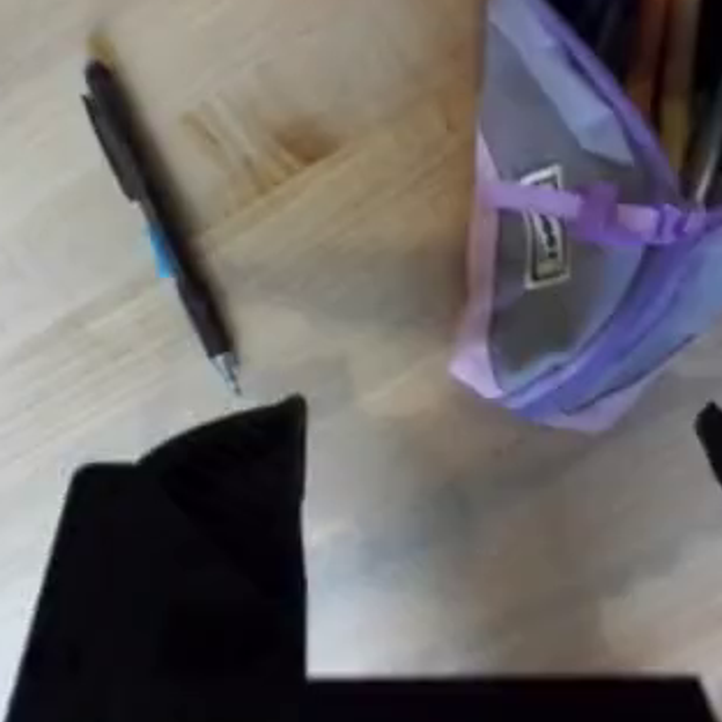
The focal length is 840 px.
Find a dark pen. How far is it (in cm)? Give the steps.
Position in the image: (109, 109)
Endpoints: (89, 65), (231, 392)
Apparent size = sqrt((231 - 89)^2 + (392 - 65)^2) = 357 px
Real size: about 14.6 cm
Distance = focal length * real size / apparent size = 840 * 14.6 / 357 = 34.4 cm
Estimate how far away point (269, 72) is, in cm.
34.8
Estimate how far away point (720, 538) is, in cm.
34.2
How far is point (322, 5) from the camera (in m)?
0.344
